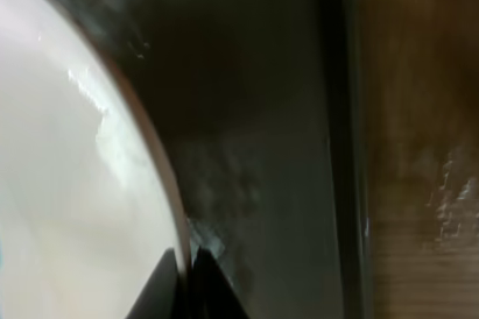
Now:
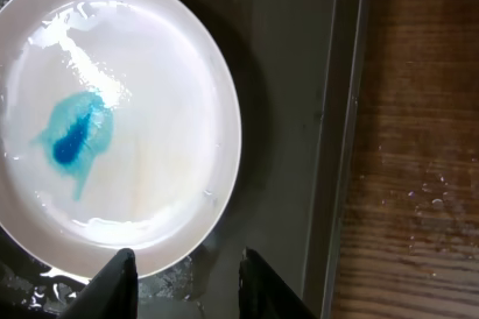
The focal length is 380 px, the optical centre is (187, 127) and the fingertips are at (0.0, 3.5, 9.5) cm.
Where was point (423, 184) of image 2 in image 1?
[443, 186]
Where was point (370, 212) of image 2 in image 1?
[394, 221]
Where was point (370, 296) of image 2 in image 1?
[409, 298]
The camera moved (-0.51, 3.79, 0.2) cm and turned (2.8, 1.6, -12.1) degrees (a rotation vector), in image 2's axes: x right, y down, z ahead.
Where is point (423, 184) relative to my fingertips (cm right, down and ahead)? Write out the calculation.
Same point in image 1: (443, 186)
Lens distortion: small
Corrected for the turn = (443, 186) rotated by (-2.8, -1.6, 12.1) degrees = (411, 255)
Parallax in y = 255 - 184 = 71 px
Pixels from centre = 255 - 127 = 128 px
Depth = (focal length * move down - pixels from centre * move ahead) / parallax = (380 * 3.79 - 128 * 0.2) / 71 = (1440.2 - 25.6) / 71 = 1414.6 / 71 = 19.9 cm
Right of the camera = (x - centre x) * depth / focal length = (423 - 187) * 19.9 / 380 = 12.4 cm
Down from the camera = (y - centre y) * depth / focal length = (184 - 127) * 19.9 / 380 = 3.0 cm
Offset = (right, down, depth) - fingertips = (12.4, 3.0, 19.9) - (0.0, 3.5, 9.5) = (12.4, -0.5, 10.4) cm
Between the fingers? no
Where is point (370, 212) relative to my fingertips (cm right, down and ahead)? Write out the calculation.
Same point in image 1: (394, 221)
Lens distortion: small
Corrected for the turn = (394, 221) rotated by (-2.8, -1.6, 12.1) degrees = (358, 280)
Parallax in y = 280 - 212 = 68 px
Pixels from centre = 280 - 127 = 153 px
Depth = (focal length * move down - pixels from centre * move ahead) / parallax = (380 * 3.79 - 153 * 0.2) / 68 = (1440.2 - 30.6) / 68 = 1409.6 / 68 = 20.7 cm
Right of the camera = (x - centre x) * depth / focal length = (370 - 187) * 20.7 / 380 = 10.0 cm
Down from the camera = (y - centre y) * depth / focal length = (212 - 127) * 20.7 / 380 = 4.6 cm
Offset = (right, down, depth) - fingertips = (10.0, 4.6, 20.7) - (0.0, 3.5, 9.5) = (10.0, 1.1, 11.2) cm
Between the fingers? no
